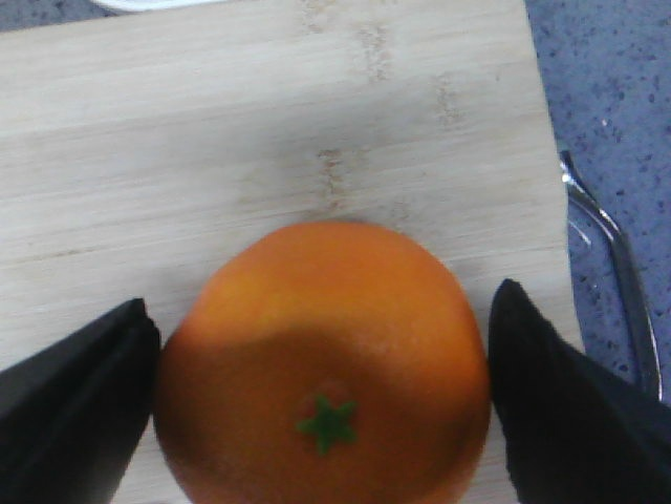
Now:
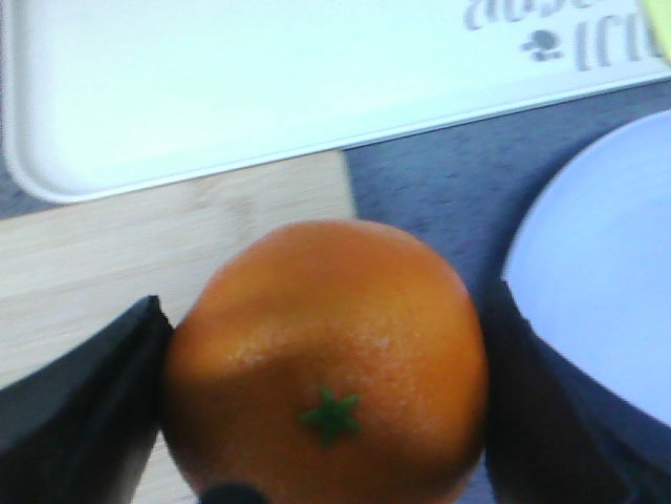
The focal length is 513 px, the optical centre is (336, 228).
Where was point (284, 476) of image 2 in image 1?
moved
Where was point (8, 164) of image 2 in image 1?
out of view
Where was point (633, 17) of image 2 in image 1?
out of view
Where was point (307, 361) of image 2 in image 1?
moved
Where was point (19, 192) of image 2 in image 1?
[65, 2]
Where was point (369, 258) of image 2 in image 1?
moved
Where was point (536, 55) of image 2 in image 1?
out of view
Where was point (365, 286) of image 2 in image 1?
moved
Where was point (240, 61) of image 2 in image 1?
out of view
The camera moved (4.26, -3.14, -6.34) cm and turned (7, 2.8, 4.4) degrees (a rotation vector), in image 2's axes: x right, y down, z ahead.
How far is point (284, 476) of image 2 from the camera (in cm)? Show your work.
Match in image 1: it moved, so can't triangulate
Depth by eye ≈ 8.5 cm
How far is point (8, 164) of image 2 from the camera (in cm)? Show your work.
Match in image 1: out of view, so can't triangulate
Depth by eye ≈ 24.7 cm
